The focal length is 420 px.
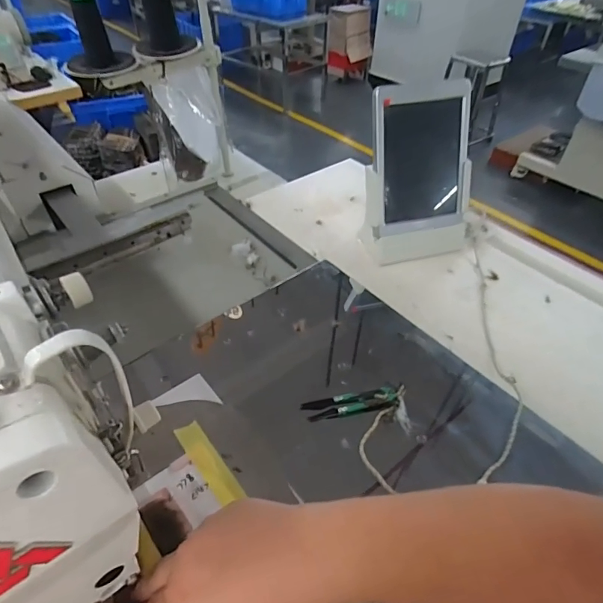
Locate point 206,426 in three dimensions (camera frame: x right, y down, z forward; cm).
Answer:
(-10.1, 13.3, 45.1)

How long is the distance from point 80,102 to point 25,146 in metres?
1.051

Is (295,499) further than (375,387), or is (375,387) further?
(375,387)

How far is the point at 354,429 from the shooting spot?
451mm

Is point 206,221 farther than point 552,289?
Yes

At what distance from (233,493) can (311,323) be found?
9.09 inches

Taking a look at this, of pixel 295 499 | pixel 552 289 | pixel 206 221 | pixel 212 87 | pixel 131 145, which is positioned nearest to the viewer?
pixel 295 499

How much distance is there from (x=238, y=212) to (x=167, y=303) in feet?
0.808

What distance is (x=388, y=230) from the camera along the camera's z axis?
64.6 cm

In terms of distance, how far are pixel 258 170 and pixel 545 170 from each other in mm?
2104

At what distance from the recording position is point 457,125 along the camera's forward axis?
0.633 m

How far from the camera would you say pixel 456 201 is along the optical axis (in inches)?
26.06

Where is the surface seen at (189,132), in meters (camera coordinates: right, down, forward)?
(-0.240, -0.362, 0.907)

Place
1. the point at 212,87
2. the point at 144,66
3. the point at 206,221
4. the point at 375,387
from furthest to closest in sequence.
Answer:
the point at 212,87
the point at 144,66
the point at 206,221
the point at 375,387

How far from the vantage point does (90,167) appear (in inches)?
59.50

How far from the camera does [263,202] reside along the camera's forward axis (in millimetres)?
793

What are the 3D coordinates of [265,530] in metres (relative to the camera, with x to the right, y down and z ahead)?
(-0.022, 0.143, 0.264)

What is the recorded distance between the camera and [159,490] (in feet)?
1.310

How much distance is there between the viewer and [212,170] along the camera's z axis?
39.79 inches

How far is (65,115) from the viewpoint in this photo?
1.718 meters

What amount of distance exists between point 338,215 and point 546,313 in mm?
372

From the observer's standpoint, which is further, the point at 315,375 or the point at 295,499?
the point at 315,375

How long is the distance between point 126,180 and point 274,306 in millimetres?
682
